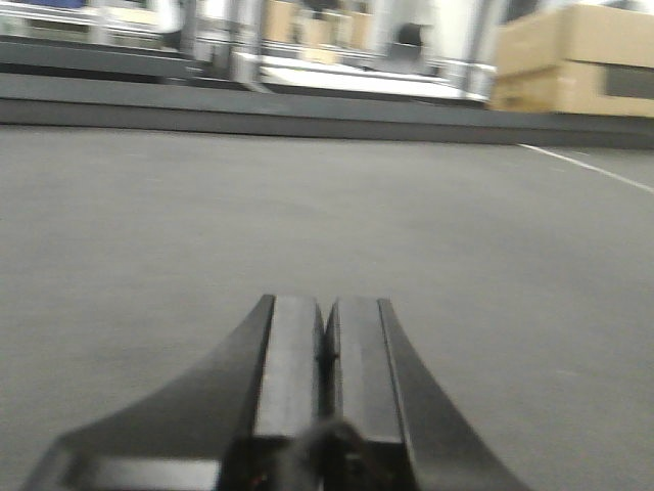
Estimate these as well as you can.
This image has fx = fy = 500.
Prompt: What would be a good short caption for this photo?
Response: Robot gripper over an empty grey surface

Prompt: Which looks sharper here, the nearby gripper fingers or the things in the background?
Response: Neither is crisp, but the gripper fingers look sharper than the blurry background.

Prompt: How much further from the lens than the point at 110,219 is the point at 582,54? Answer in a sentence.
Response: The range offset of the point at 582,54 beyond the point at 110,219 is 0.775 metres.

Prompt: Say which is nearer to the lens: the grey mat at pixel 154,235 or the point at 497,474. Answer in a sentence.
Response: Comparing the grey mat at pixel 154,235 and the point at 497,474, the smaller distance from the camera belongs to the point at 497,474.

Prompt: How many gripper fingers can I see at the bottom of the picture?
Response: Two

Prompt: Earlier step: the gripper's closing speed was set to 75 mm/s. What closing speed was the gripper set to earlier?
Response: 75 mm/s

